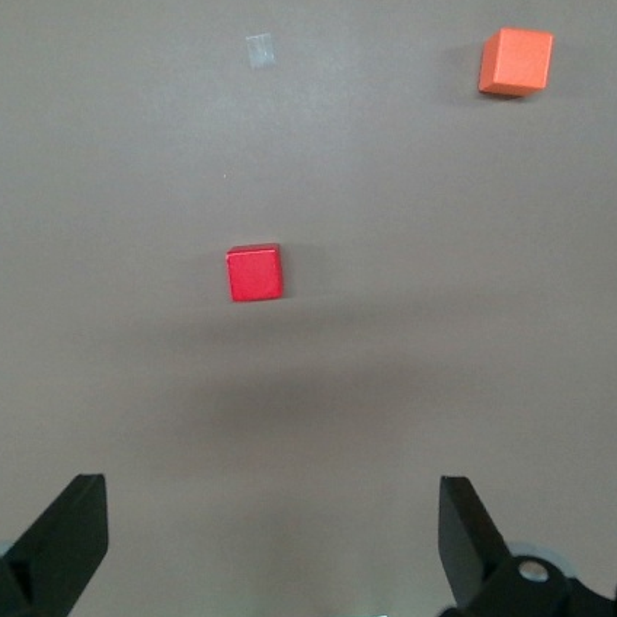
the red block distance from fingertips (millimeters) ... 386
